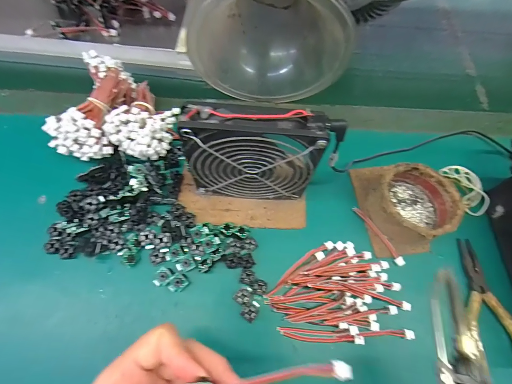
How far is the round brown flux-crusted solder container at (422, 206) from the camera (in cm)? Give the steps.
Endpoints: (383, 175), (460, 223)
True size ≈ 10.0 cm
Size in pixels = √((460 - 383)² + (223 - 175)²) = 91 px
Focal length ≈ 270 px
Depth = focal length × true size / size in pixels = 270 × 10.0 / 91 = 29.7 cm
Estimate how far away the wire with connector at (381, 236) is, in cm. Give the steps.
Endpoints: (356, 207), (403, 265)
True size ≈ 8.2 cm
Size in pixels = √((403 - 356)² + (265 - 207)²) = 75 px
Depth = focal length × true size / size in pixels = 270 × 8.2 / 75 = 29.5 cm
